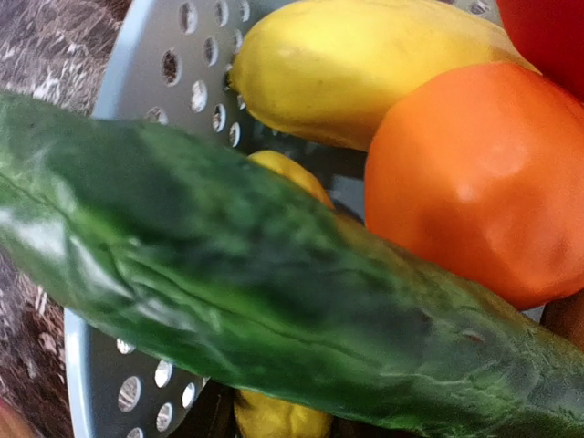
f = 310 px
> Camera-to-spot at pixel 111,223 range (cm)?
around 3 cm
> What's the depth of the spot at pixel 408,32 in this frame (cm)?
around 7 cm
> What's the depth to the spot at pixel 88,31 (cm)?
around 15 cm
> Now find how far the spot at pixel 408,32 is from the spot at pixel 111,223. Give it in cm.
around 8 cm
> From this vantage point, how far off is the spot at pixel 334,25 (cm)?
around 7 cm
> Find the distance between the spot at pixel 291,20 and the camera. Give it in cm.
around 7 cm
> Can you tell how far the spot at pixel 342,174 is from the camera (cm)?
around 12 cm
